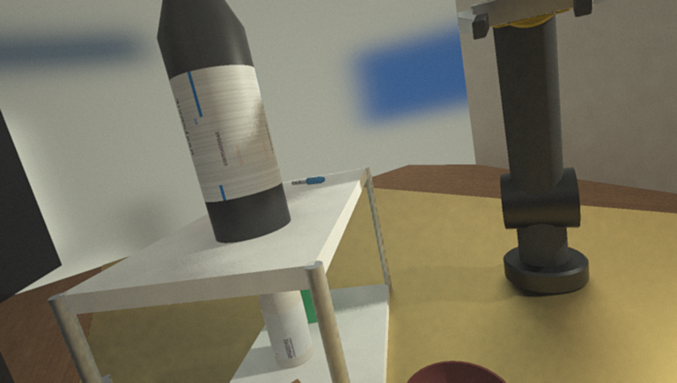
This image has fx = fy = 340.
further back: the bottle at pixel (287,328) or pixel (525,281):
pixel (525,281)
spatial distance the bottle at pixel (287,328) to pixel (146,269):
22.4 cm
pixel (148,264) depth:
29.7 cm
distance from camera to pixel (576,264):
53.6 cm
camera depth of pixel (627,219):
73.1 cm
camera range to pixel (114,352):
63.0 cm
front-most of pixel (101,349), pixel (146,269):
pixel (146,269)
Euclidean pixel (101,349)–pixel (627,219):
110.6 cm
